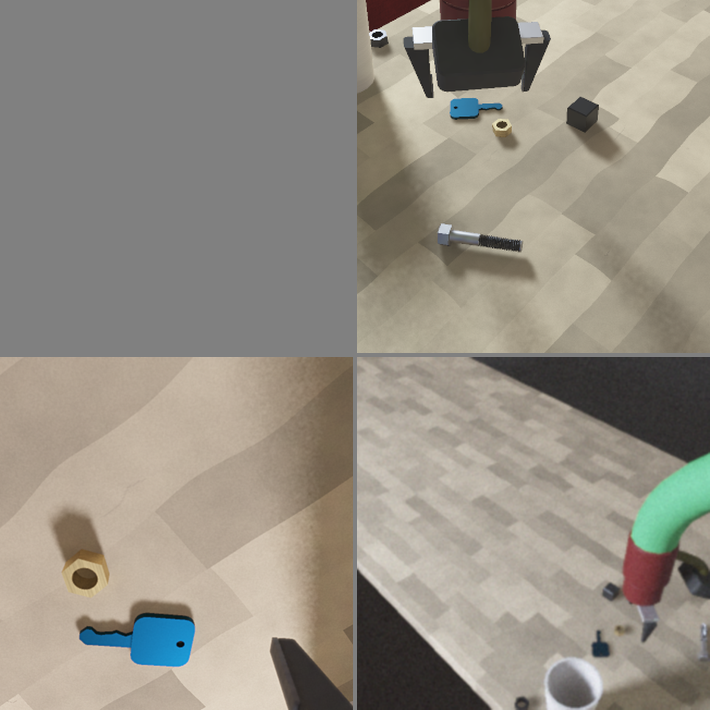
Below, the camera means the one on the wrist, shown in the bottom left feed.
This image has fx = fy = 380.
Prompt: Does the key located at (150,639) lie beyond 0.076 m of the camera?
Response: yes

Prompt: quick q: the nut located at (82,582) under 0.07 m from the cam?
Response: no

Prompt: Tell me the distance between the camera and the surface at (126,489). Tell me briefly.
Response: Around 0.143 m.

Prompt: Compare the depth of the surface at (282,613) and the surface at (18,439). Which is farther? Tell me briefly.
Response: the surface at (282,613)

